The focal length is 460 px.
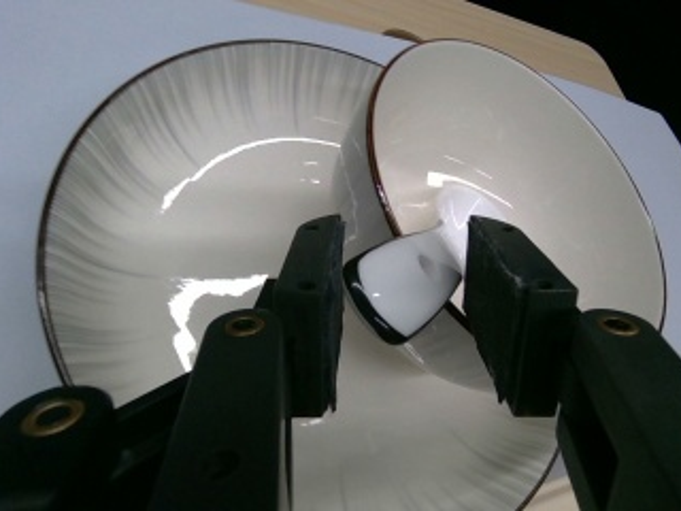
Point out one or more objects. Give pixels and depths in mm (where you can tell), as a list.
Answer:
- white spoon handle [405, 288]
- bowl [522, 179]: 177 mm

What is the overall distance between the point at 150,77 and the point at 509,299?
0.129 metres

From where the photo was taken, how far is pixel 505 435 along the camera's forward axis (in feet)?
0.509

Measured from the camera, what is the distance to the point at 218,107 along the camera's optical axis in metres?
0.172

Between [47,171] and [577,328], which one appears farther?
[47,171]

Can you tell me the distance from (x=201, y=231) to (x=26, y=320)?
5.4cm

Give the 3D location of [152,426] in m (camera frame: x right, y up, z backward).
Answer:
(-0.026, -0.024, -0.067)

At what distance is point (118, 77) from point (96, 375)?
0.399 ft

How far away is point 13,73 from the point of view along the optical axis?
168 millimetres

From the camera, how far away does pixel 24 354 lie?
133 millimetres

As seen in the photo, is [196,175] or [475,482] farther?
[196,175]

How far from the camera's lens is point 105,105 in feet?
0.452

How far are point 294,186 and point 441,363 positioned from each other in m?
0.097

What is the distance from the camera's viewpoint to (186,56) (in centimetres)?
15.7

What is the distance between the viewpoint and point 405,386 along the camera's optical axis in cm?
16.3

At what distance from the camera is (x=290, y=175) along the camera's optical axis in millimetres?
184

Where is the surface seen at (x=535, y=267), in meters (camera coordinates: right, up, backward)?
(0.035, -0.002, -0.080)

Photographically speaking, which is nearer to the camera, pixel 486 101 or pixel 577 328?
pixel 577 328
